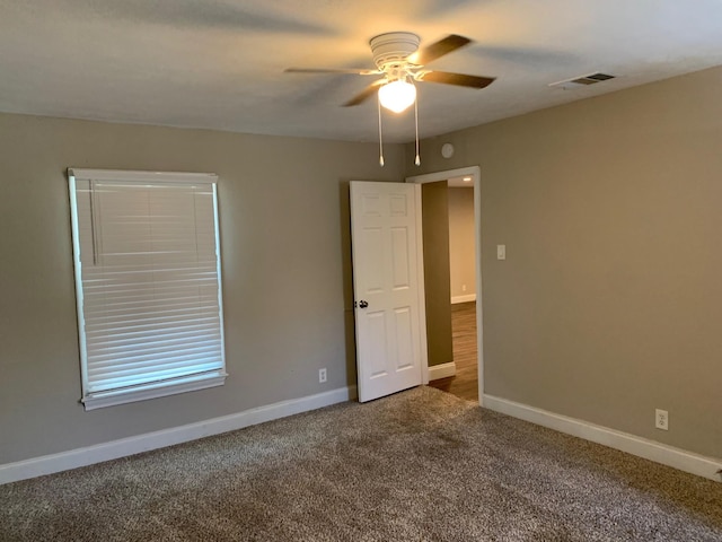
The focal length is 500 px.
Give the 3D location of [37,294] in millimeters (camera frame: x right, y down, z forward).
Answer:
(-2113, 151, 3295)

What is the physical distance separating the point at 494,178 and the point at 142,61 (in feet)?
8.98

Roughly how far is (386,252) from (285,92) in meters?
2.01

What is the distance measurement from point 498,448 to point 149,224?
9.64ft

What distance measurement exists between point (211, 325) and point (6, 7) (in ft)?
8.37

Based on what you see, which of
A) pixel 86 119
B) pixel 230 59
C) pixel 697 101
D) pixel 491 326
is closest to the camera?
pixel 230 59

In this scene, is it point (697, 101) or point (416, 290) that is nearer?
point (697, 101)

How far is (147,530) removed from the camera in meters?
2.66

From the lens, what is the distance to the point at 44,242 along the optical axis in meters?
3.30

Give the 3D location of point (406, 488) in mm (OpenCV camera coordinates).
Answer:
(270, 1283, 2977)

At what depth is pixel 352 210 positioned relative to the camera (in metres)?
4.43

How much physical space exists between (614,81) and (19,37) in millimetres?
3060

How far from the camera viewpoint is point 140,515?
2.81 meters

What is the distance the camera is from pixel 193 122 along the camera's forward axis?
3.66 m

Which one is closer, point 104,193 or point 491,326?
point 104,193

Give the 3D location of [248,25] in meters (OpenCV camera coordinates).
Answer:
(-0.45, -0.98, 2.01)

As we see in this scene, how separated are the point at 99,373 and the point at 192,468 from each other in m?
0.93

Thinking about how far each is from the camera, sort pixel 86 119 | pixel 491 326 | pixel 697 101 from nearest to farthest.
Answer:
pixel 697 101 → pixel 86 119 → pixel 491 326

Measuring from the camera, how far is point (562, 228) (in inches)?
143

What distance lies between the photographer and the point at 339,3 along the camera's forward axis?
184cm

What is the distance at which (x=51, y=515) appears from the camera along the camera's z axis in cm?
283

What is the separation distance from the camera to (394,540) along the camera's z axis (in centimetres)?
247

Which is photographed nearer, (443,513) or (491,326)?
(443,513)
